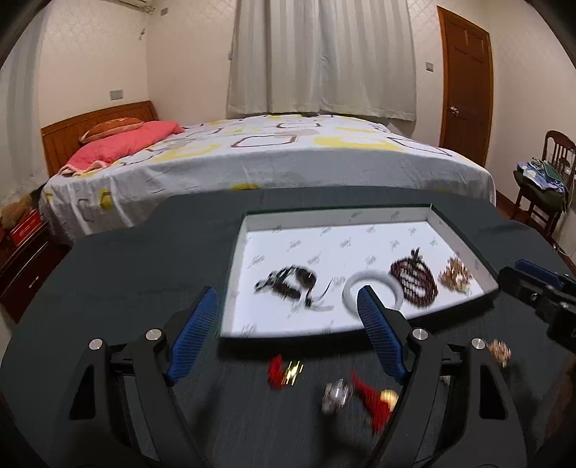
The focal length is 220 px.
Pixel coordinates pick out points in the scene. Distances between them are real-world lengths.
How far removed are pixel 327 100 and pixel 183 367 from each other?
1.980 m

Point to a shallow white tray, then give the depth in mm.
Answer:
(252, 326), 206 mm

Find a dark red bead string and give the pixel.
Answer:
[414, 279]

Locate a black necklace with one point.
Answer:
[288, 283]

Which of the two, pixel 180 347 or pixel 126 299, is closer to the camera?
pixel 180 347

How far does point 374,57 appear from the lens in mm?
1330

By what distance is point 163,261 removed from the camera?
0.293 metres

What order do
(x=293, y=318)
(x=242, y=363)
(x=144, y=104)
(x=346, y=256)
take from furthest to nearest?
(x=144, y=104), (x=346, y=256), (x=293, y=318), (x=242, y=363)

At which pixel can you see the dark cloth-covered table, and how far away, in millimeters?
(144, 259), 297 millimeters

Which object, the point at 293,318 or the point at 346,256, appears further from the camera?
the point at 346,256

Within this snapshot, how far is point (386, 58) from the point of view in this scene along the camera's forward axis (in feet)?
4.351

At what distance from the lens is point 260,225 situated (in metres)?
0.345

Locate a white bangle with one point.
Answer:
(379, 277)

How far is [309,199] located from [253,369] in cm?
37.6

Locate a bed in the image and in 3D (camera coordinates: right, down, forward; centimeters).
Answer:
(288, 158), at (0.1, -19.0, 55.2)

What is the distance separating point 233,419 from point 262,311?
0.118 meters

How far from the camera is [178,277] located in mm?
268

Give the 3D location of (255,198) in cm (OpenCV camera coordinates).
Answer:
(-7.5, -7.9, 50.5)

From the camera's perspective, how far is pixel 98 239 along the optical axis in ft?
1.146

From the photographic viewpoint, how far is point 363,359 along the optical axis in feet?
0.557

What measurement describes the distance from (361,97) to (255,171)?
61.17 inches

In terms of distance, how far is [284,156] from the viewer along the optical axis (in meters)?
0.552

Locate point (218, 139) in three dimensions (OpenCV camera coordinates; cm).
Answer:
(-29.5, -39.6, 84.9)
